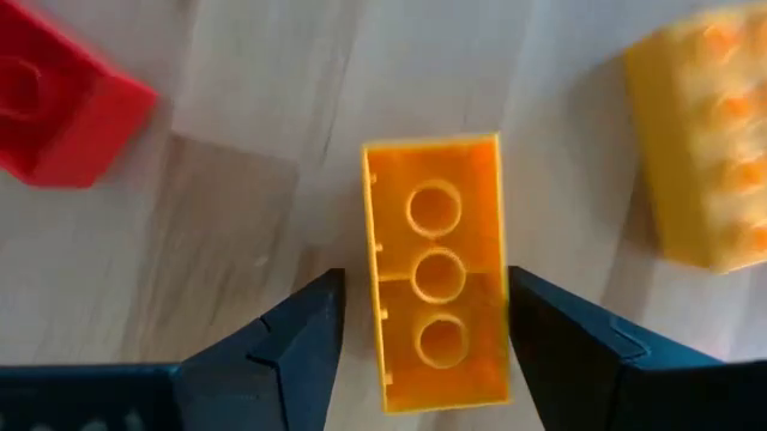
Q1. Give the straight-line distance between the upturned orange block located at 438,269 and the tool tip. Use mm. No need to be exact. Say it as you would aloud.
A1. sixteen millimetres

Q2. In this image, how far are the gripper's fingertips from the red block located at 60,114 (mm)? No need to be exact. Say it as you would aloud.
A2. ninety-eight millimetres

Q3. Find how much the yellow block located at 707,144 is above or below the end effector axis, per the wrist camera. Use mm. No need to be exact. Say it as you would aloud.
A3. up by thirty-nine millimetres

Q4. Does the yellow block located at 707,144 appear on the left or right relative to the tool tip?
A4. right

